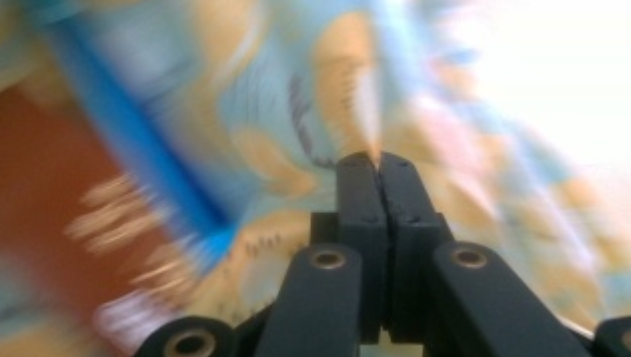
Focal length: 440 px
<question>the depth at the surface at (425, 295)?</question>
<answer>approx. 7.4 centimeters</answer>
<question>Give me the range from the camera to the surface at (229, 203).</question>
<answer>approx. 16.5 centimeters</answer>
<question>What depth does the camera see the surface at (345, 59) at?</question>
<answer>approx. 13.7 centimeters</answer>
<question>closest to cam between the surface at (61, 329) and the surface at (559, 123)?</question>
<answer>the surface at (61, 329)</answer>
